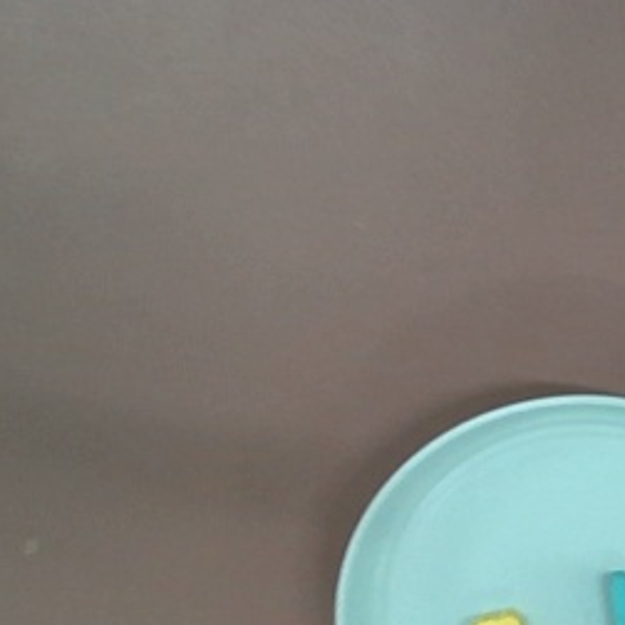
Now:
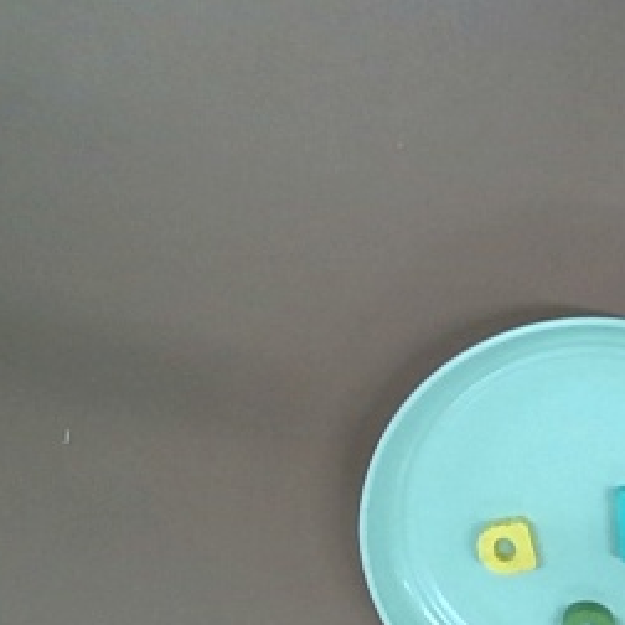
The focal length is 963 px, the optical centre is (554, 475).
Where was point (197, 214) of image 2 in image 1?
[155, 308]
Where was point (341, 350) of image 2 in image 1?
[311, 442]
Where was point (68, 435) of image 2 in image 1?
[32, 544]
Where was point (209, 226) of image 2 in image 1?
[168, 320]
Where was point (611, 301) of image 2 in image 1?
[593, 375]
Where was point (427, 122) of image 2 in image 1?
[388, 200]
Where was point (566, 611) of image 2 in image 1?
out of view
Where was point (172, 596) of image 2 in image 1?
out of view
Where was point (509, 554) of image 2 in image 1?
out of view
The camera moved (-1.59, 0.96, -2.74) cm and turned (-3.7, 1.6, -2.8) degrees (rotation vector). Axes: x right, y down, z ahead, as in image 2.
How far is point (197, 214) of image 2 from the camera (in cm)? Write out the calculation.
Match in image 1: (155, 308)
Lens distortion: small
Without the rotation = (155, 308) rotated by (3.7, -1.6, 2.8) degrees = (128, 220)
Shift in x = 128 − 197 = -69 px
Pixels from centre = 128 − 554 = -426 px
Depth = (focal length × move right − pixels from centre × move ahead) ÷ shift = (963 × (-1.59) − (-426) × (-2.74)) ÷ (-69) = (-1531.17 − 1167.24) ÷ (-69) = -2698.41 ÷ (-69) = 39.1 cm
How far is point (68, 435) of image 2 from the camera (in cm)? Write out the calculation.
Match in image 1: (32, 544)
Lens distortion: small
Without the rotation = (32, 544) rotated by (3.7, -1.6, 2.8) degrees = (-4, 456)
Shift in x = -4 − 68 = -72 px
Pixels from centre = -4 − 554 = -558 px
Depth = (focal length × move right − pixels from centre × move ahead) ÷ shift = (963 × (-1.59) − (-558) × (-2.74)) ÷ (-72) = (-1531.17 − 1528.92) ÷ (-72) = -3060.09 ÷ (-72) = 42.5 cm
